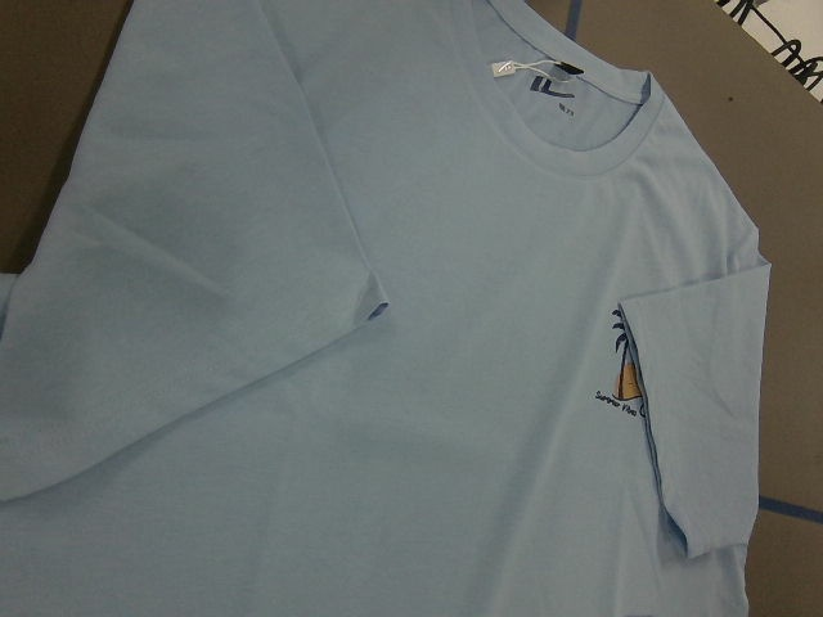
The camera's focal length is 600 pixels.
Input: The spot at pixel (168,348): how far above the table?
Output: It's 0.0 cm up.
